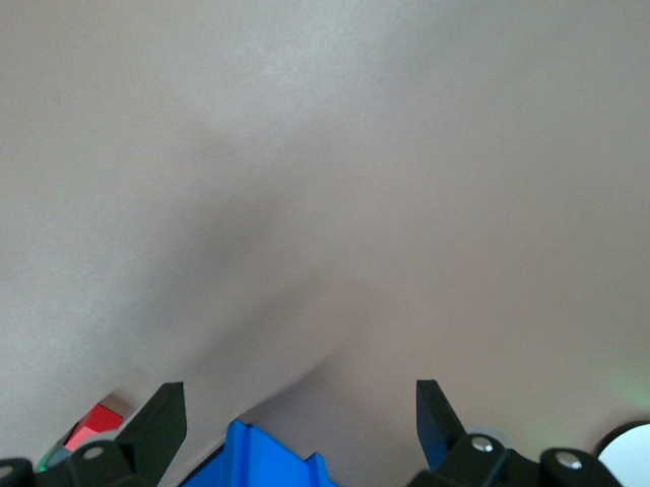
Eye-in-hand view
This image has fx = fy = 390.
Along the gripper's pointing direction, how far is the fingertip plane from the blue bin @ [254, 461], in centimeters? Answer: 23.8 centimeters
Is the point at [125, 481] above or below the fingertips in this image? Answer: below
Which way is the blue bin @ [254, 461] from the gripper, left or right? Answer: left
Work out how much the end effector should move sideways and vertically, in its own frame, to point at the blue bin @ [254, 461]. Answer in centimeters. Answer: 6.6 centimeters to the left; 20.4 centimeters down
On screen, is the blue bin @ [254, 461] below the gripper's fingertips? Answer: yes
